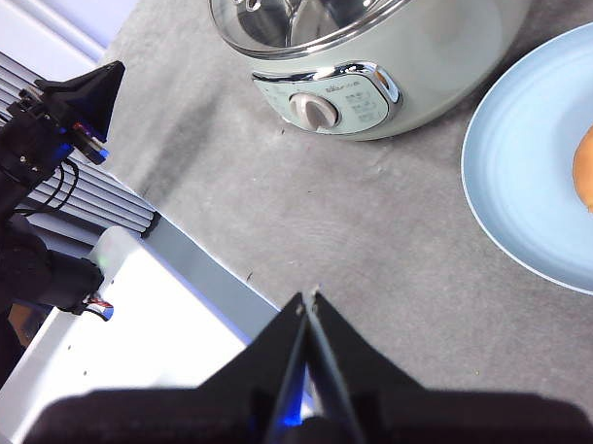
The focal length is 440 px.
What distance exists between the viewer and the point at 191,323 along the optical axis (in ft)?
1.45

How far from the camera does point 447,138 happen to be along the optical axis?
1.198ft

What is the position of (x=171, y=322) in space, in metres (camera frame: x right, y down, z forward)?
(-0.128, 0.103, 0.455)

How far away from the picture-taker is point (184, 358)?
0.43 m

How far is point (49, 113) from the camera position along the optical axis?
0.42 m

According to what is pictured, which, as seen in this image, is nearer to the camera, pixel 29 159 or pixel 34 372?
pixel 29 159

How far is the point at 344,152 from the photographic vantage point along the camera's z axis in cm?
41.7

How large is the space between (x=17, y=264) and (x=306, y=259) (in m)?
0.29

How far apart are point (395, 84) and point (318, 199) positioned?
0.459 feet

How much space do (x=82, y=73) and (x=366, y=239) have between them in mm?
1292

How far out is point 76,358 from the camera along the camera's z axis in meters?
0.51

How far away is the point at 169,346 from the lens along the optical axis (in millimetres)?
445

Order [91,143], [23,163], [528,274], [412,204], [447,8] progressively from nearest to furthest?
[447,8] < [528,274] < [412,204] < [23,163] < [91,143]

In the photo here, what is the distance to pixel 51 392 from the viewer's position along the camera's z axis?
0.51m

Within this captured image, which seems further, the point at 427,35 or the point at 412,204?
the point at 412,204

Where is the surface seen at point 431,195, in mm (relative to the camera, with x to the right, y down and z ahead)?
(110, -21, 355)

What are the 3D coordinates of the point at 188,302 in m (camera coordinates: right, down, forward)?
(-0.111, 0.083, 0.453)

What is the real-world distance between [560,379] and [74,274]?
0.47 metres

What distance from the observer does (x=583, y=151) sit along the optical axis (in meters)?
0.26

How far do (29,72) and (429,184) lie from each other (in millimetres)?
1307

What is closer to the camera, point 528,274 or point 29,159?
point 528,274

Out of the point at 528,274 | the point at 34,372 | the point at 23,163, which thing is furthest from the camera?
the point at 34,372

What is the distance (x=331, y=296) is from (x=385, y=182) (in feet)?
0.36
